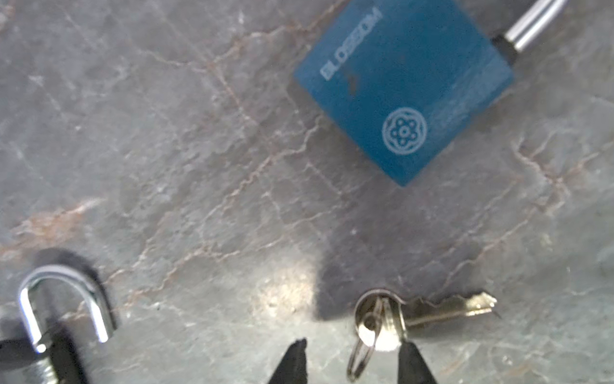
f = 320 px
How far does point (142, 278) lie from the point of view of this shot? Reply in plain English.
Roughly 12.1 centimeters from the viewpoint.
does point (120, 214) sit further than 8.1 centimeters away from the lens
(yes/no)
yes
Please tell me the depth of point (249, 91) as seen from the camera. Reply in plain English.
Roughly 9.2 centimeters from the viewpoint.
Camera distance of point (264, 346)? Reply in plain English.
Close to 11.8 centimeters.
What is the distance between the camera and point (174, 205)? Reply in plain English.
10.9 centimeters or so.
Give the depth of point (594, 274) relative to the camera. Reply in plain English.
Roughly 8.2 centimeters.
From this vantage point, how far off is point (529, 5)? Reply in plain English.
I'd estimate 6.7 centimeters.
